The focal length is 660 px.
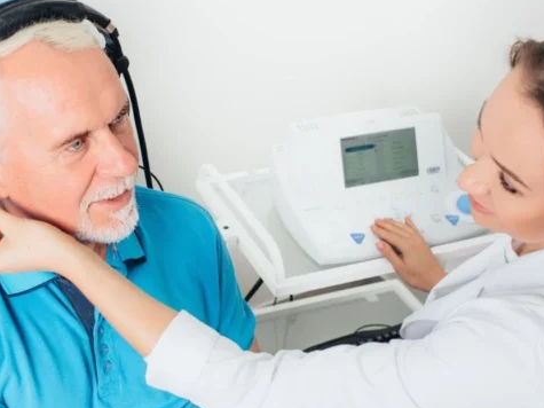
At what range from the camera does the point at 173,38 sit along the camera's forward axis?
1523 mm

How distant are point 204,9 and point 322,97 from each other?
1.31 feet

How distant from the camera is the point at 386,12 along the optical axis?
1691 mm

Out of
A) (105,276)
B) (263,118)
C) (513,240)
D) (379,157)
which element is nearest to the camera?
(105,276)

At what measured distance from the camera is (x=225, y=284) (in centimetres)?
119

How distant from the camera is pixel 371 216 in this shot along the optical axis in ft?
4.42

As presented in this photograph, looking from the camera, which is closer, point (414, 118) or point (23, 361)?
point (23, 361)

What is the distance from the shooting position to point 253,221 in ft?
4.41

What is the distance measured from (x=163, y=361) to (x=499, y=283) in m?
0.49

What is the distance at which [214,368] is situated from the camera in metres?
0.87

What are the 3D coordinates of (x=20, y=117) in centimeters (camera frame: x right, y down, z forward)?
(-32, -11, 84)

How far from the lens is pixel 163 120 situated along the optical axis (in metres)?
1.61

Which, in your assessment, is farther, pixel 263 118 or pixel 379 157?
pixel 263 118

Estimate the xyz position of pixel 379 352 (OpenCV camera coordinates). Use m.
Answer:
(0.14, 0.19, 0.86)

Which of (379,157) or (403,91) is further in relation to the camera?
(403,91)

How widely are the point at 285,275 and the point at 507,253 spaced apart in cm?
40

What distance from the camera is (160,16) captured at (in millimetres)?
1489

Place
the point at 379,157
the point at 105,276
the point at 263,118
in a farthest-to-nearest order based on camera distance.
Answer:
the point at 263,118 → the point at 379,157 → the point at 105,276

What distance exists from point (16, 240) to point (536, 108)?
2.21 ft

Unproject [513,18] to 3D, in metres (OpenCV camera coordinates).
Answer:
(0.67, -0.51, 1.84)

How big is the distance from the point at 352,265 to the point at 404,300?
0.49 m

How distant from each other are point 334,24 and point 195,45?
1.19ft

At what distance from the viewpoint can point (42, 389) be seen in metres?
0.92
